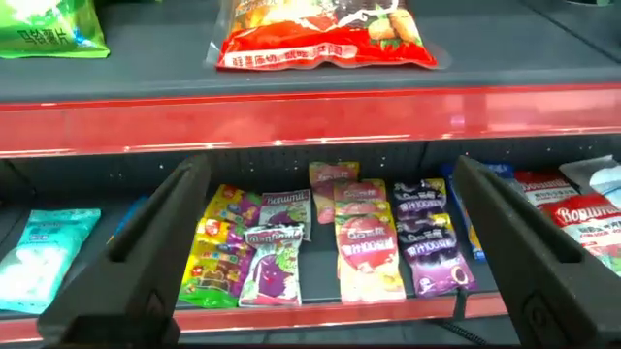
1. The surface at (120, 203) is how far from the camera? [mm] Just the number.
656
2. Is the green bag near (49, 24) nearer the camera than the surface at (327, 269) is?
yes
3. Report the depth value at the red snack bag near (325, 34). [mm] Just the number.
245
